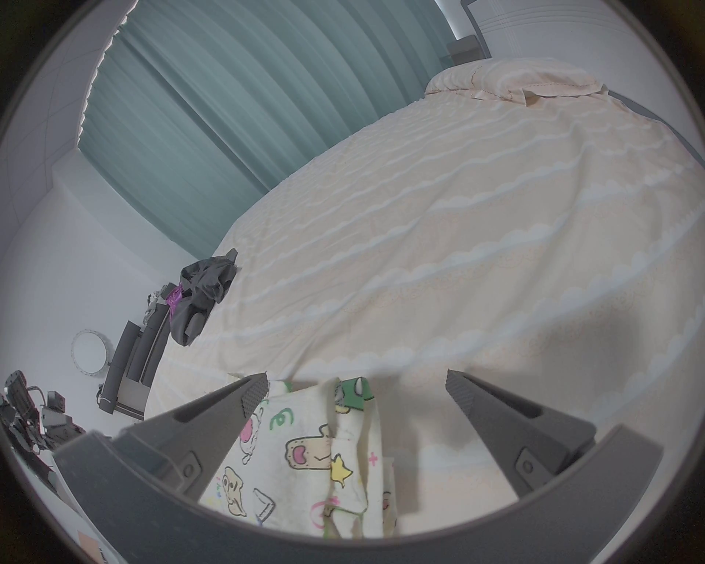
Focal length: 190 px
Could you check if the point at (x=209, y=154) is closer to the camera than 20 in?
No
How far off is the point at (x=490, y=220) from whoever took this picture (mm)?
I'd say 156 mm.
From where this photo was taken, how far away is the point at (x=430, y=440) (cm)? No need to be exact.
Roughly 10 cm.
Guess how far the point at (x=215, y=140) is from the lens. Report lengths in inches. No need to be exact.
Looks like 42 in.
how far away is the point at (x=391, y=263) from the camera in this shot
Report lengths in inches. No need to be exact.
That's 8 in.
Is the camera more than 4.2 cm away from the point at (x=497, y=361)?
Yes
